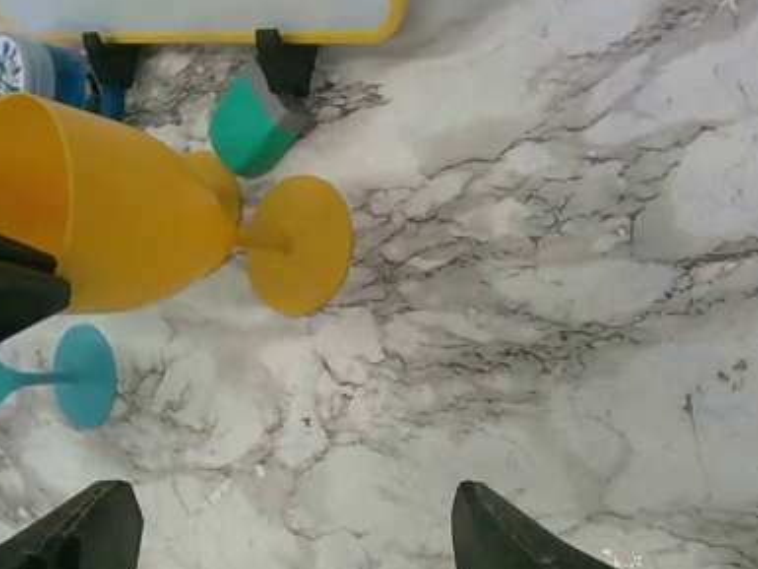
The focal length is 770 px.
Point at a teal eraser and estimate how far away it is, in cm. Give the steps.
Location: (256, 126)
Opposite edges: (223, 99), (285, 154)
Size in the image = sqrt((285 - 223)^2 + (154 - 99)^2) = 83 px
True size ≈ 4.5 cm
Distance from the camera = focal length * true size / size in the image = 770 * 4.5 / 83 = 41.7 cm
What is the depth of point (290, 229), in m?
0.418
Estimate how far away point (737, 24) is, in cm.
28.1
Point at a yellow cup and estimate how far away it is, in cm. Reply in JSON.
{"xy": [132, 215], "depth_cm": 28.9}
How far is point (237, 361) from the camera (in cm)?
45.3
